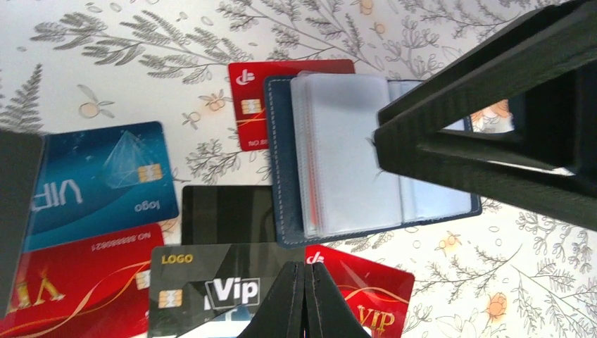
If this photo were printed on thin paper and viewed through the back against a light, would the black VIP card near (227,210) appear to the right or left of the blue card near (104,188)?
[A] left
[B] right
[A]
In a top-to-bottom list of what's in the photo, would the red card near (247,73) be placed after the blue card near (104,188)?
[A] yes
[B] no
[B]
Suppose the robot wants the blue card near (104,188) to leave its view as fast as possible. Should it rotate the camera left or right?
[A] right
[B] left
[A]
